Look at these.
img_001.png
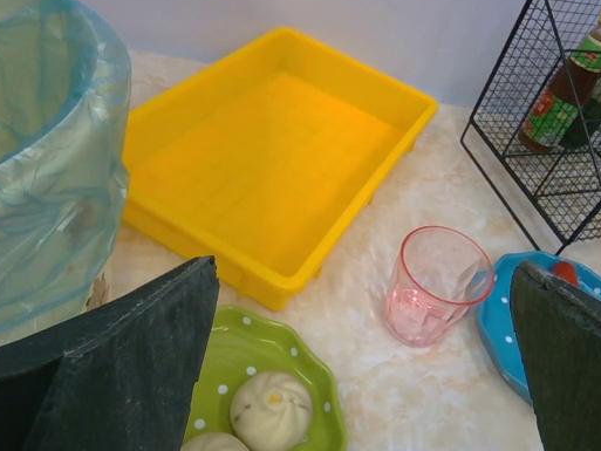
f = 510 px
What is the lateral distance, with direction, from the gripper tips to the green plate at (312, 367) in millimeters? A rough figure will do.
left: 37
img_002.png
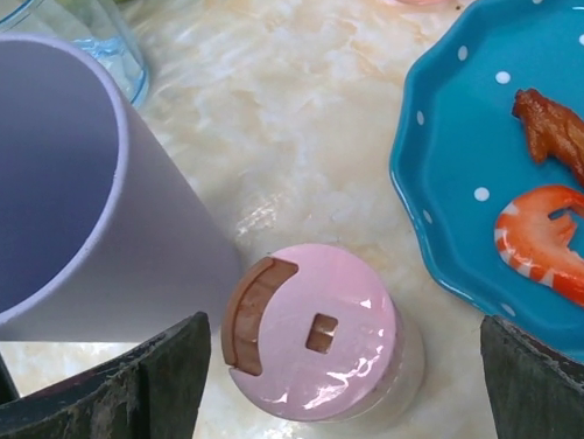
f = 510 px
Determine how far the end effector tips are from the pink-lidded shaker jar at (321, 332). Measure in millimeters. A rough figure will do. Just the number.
21
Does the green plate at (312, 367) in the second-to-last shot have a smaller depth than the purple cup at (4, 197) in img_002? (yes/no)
No
